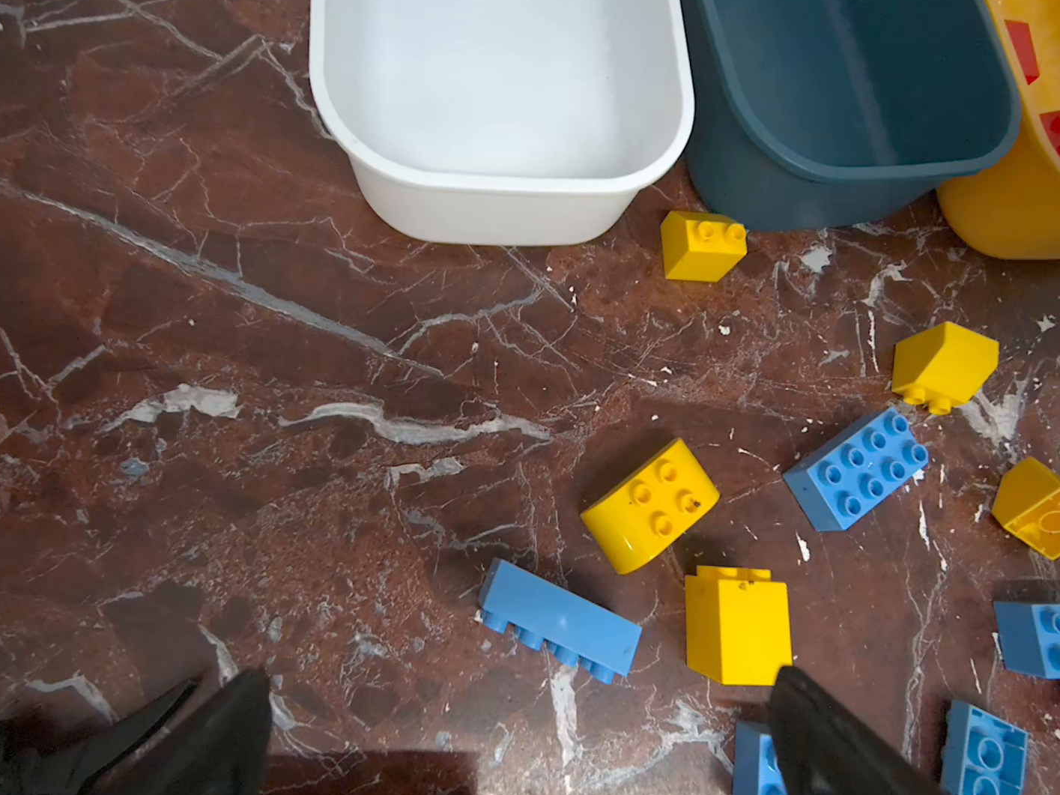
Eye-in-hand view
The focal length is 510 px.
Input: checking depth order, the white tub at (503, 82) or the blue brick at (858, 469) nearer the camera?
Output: the blue brick
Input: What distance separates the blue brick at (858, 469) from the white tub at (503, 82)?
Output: approximately 10.7 inches
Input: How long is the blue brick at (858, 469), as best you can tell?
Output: approximately 2.7 inches
